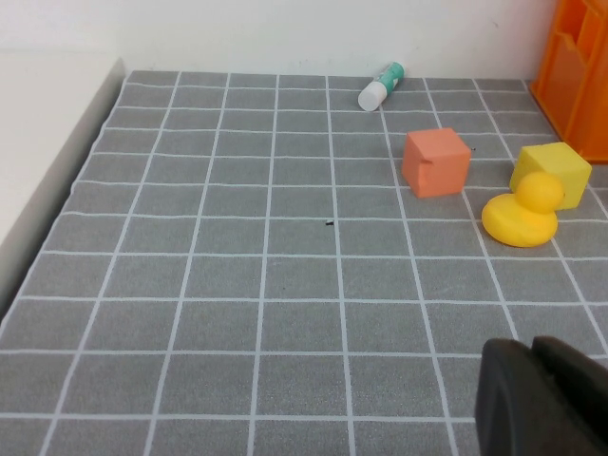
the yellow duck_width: 0.037m
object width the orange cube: 0.049m
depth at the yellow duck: 0.381m
